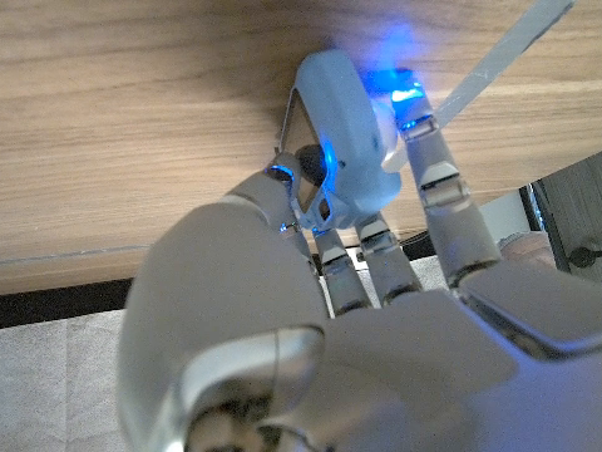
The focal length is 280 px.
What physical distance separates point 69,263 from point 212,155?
0.343 m

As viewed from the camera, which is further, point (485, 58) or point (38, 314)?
point (38, 314)

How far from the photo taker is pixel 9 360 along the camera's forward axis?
1.490ft

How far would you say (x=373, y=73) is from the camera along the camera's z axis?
13.3 centimetres

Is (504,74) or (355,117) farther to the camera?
(504,74)

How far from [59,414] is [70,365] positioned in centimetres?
7.5

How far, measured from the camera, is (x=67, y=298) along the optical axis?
520mm

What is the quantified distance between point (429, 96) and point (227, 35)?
11.3 cm

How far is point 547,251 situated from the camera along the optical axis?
2.060 ft

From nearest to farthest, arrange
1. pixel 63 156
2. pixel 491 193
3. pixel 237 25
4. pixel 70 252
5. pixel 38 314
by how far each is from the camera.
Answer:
1. pixel 237 25
2. pixel 63 156
3. pixel 70 252
4. pixel 491 193
5. pixel 38 314

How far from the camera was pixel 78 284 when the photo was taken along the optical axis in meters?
0.521

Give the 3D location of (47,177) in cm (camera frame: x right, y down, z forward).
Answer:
(-16.2, -2.8, 16.6)

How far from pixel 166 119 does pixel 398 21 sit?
0.111 metres

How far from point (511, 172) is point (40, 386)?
76.6 cm

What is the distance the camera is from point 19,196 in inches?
7.15

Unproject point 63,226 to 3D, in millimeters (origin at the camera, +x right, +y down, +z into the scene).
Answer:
(-221, 1, 242)

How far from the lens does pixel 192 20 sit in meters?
0.097

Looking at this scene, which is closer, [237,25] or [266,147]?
[237,25]

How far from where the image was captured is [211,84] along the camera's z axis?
4.90 inches

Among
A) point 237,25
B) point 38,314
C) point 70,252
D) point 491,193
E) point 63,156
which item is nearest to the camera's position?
point 237,25

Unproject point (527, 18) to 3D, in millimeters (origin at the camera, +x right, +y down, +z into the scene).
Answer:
(92, -78, 125)

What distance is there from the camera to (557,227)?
1.412m

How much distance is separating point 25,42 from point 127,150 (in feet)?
0.222
